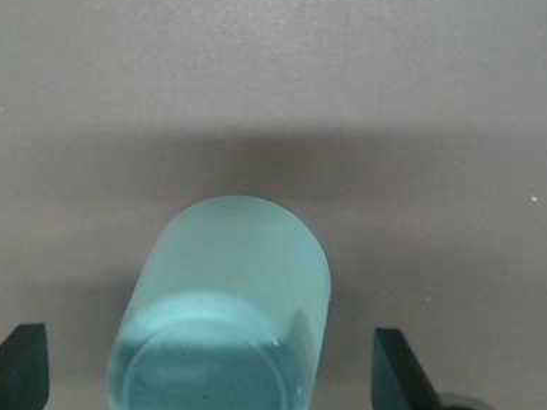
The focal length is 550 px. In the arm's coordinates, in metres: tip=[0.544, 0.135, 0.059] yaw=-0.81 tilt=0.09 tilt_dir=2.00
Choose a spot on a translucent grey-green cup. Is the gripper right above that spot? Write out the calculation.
Translucent grey-green cup: pixel (220, 349)
Where the gripper would land: (215, 342)
Error right in the picture: about 0.004 m
Error up in the picture: about 0.009 m
Picture right, in the arm's axes = (cos(yaw), sin(yaw)) = (cos(-0.81), sin(-0.81)) = (0.689, -0.724)
Picture up, in the arm's axes = (-sin(yaw), cos(yaw)) = (0.724, 0.689)
Move = error right * picture right + error up * picture up = 0.004 * (0.689, -0.724) + 0.009 * (0.724, 0.689) = (0.009, 0.003) m
Goal = tip + move = (0.544, 0.135) + (0.009, 0.003) = (0.553, 0.138) m
Length of the move = sqrt(0.009^2 + 0.003^2) = 0.009 m
Lined up (within 0.02 m)? 0.009 < 0.02, so yes
